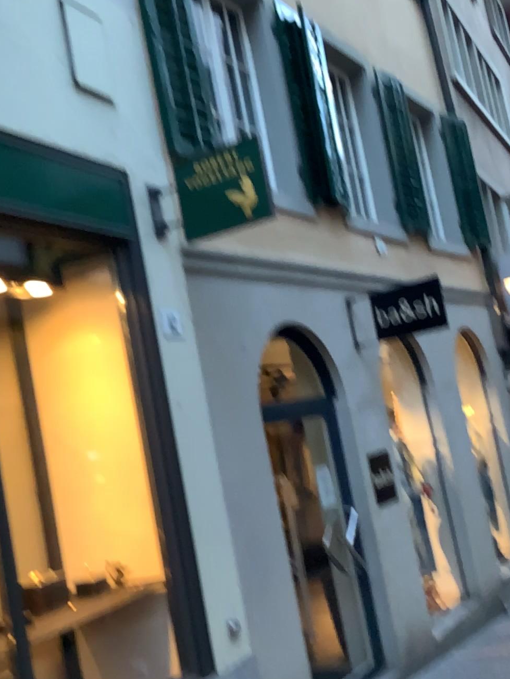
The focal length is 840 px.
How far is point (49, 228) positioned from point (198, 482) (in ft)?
5.12

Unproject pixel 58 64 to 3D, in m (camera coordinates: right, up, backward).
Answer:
(-0.98, 1.37, -4.20)

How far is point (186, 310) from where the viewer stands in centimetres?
481

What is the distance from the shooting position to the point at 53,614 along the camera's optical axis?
3931 mm

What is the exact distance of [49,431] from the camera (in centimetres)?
461

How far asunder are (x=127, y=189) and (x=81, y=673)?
8.47ft

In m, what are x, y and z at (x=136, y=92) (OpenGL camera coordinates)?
(-0.67, 1.40, -4.76)

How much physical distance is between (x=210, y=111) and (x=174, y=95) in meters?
0.21

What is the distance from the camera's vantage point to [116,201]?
4400mm

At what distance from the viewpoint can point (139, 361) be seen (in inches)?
175

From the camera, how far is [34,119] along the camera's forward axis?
154 inches

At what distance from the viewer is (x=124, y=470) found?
14.6 ft

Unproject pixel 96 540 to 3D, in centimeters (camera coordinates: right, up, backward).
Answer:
(-84, -107, -447)

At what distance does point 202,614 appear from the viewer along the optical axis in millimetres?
4317

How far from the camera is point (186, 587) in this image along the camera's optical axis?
430 centimetres
